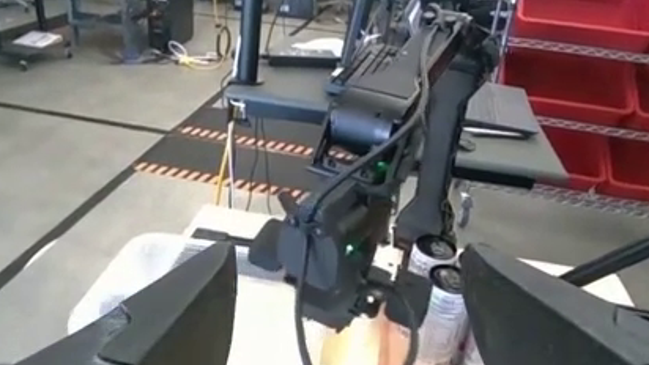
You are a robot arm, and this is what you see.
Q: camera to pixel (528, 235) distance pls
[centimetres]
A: 249.8 cm
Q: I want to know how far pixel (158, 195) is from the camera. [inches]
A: 101.7 in
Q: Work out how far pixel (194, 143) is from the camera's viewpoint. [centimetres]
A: 313.8 cm
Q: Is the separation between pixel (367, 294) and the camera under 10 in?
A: no
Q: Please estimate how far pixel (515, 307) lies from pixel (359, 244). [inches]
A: 13.6 in
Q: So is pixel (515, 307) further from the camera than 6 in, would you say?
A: no
